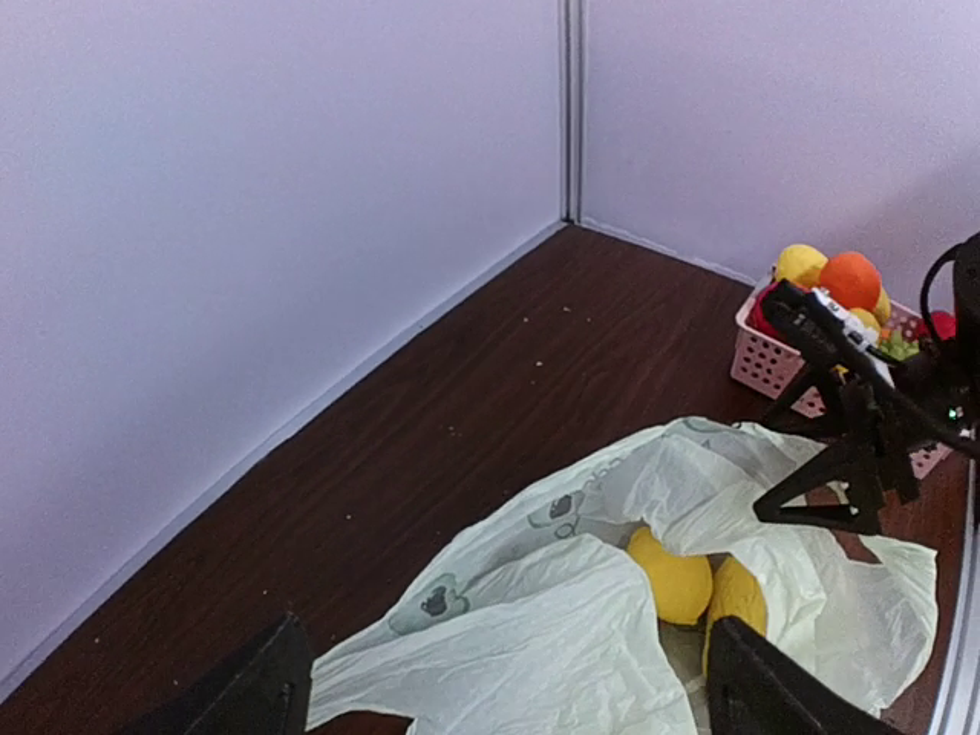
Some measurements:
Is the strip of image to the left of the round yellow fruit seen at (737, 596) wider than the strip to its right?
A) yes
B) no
A
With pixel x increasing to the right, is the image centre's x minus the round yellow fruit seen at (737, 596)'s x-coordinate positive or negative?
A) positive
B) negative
B
